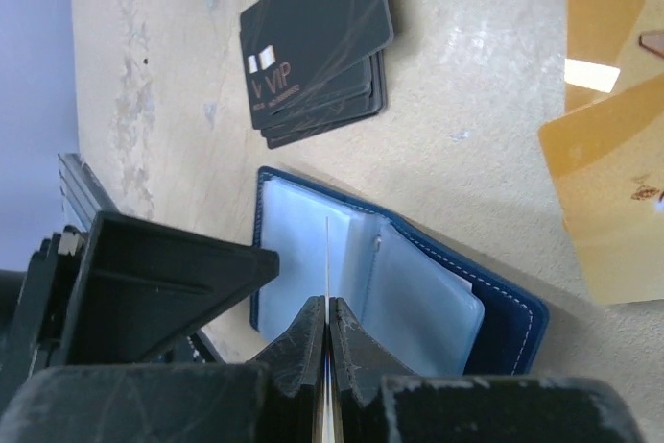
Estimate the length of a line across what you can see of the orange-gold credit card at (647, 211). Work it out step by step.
Actual size ~ 5.4 cm
Endpoints: (635, 86), (656, 298)
Apparent size = sqrt((656 - 635)**2 + (298 - 86)**2) = 213 px
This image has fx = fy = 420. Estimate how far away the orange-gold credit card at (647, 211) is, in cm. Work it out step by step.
Depth = focal length * actual size / apparent size = 420 * 5.4 / 213 = 10.6 cm
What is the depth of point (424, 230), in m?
0.169
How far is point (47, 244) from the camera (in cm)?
17.3
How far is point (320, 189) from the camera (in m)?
0.201
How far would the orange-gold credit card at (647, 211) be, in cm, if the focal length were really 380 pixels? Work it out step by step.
Depth = focal length * actual size / apparent size = 380 * 5.4 / 213 = 9.6 cm
